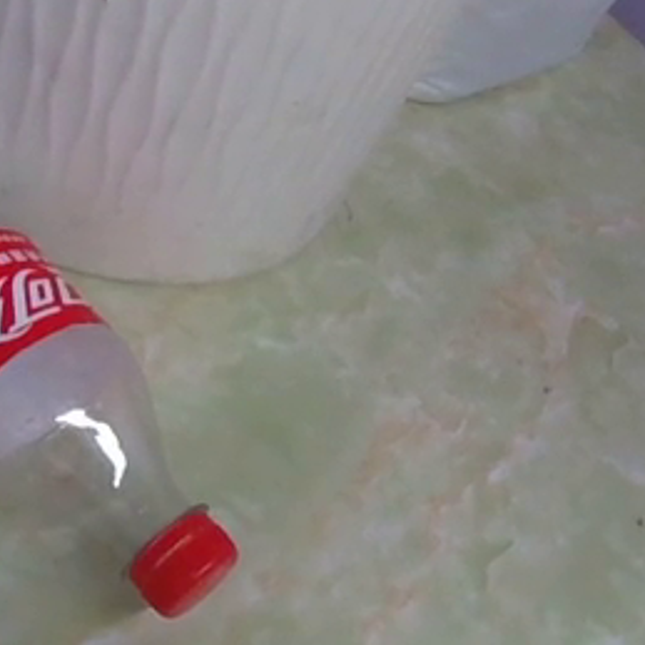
**Tell me the distance between the red cap at (193, 554) and the bottle at (31, 392).
A) 2.3 centimeters B) 6.7 centimeters C) 3.9 centimeters**
B)

**To pick up the red cap at (193, 554), how wide is it across?
A) 9.6 centimeters B) 2.8 centimeters C) 5.2 centimeters**
B)

